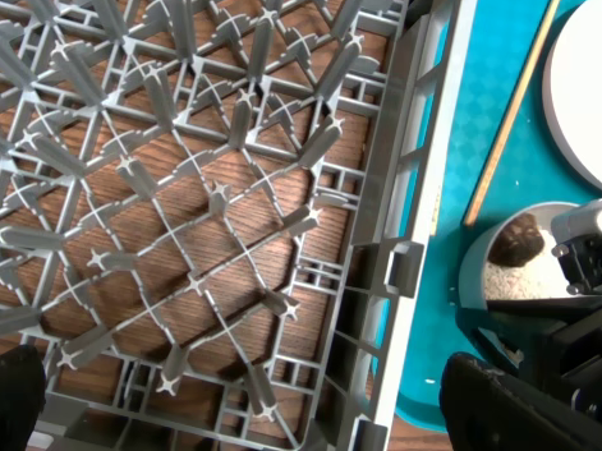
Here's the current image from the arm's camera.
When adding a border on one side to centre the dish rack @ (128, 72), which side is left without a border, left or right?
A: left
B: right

B

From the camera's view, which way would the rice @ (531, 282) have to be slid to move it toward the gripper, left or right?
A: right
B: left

B

